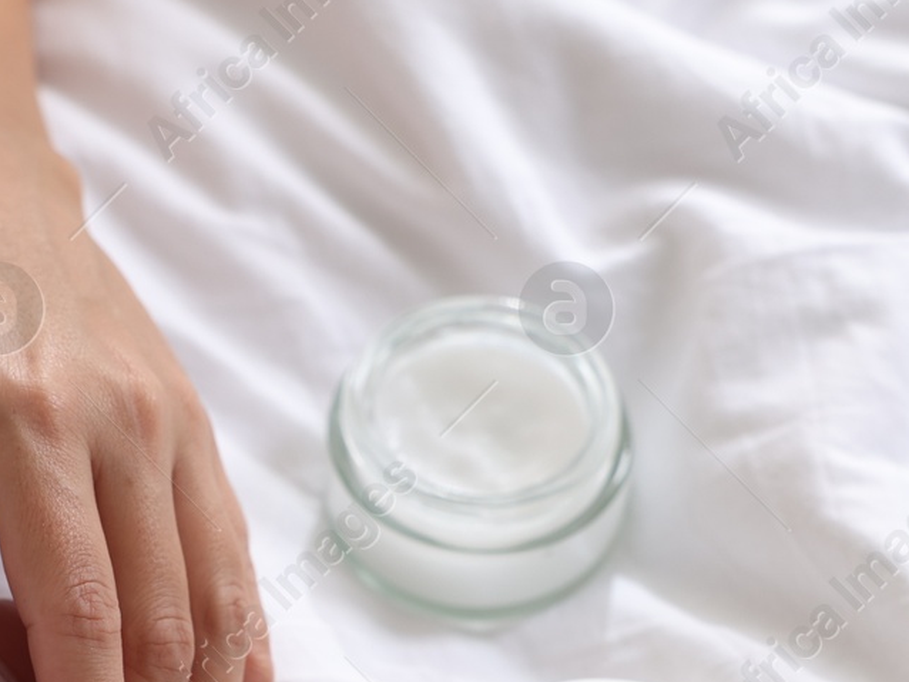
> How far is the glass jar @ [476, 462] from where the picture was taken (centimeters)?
Estimated at 46cm.
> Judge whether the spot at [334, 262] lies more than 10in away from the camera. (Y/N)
Y
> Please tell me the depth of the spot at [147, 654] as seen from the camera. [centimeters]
Approximately 39cm.
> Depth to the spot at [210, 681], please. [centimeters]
Roughly 40cm from the viewpoint.
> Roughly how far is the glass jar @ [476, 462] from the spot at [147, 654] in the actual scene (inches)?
About 4in apart.
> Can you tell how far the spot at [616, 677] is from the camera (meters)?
Depth: 0.44m.
